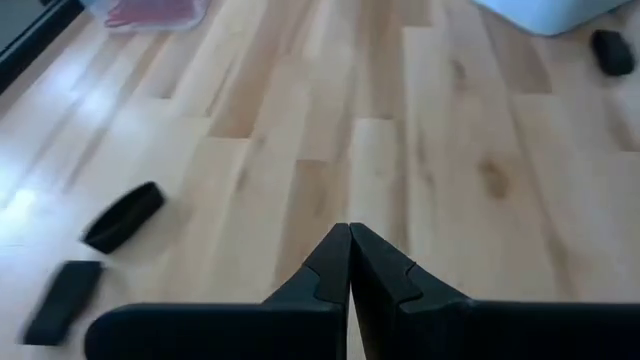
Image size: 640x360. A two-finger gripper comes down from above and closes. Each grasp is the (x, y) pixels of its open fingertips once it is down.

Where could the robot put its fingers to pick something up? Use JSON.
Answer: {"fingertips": [[86, 208], [174, 227]]}

